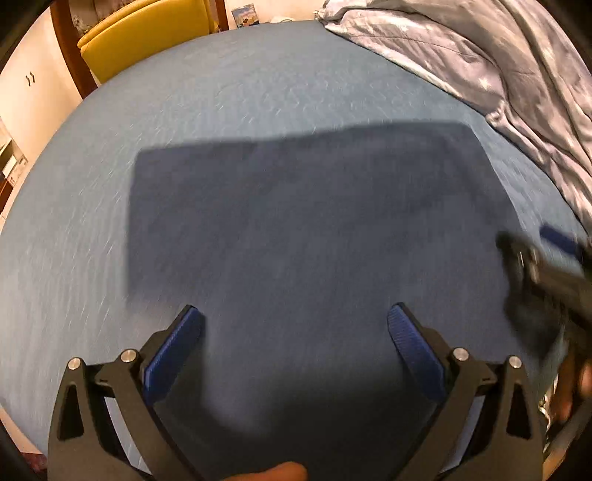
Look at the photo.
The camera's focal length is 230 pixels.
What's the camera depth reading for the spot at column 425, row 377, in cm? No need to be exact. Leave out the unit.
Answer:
7
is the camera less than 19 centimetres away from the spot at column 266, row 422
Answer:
yes
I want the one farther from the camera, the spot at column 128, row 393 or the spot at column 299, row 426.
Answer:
spot at column 299, row 426
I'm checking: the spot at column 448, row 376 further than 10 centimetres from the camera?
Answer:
no
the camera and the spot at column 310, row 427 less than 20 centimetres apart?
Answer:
yes
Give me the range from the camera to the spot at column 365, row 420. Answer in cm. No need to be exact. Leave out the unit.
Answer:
9
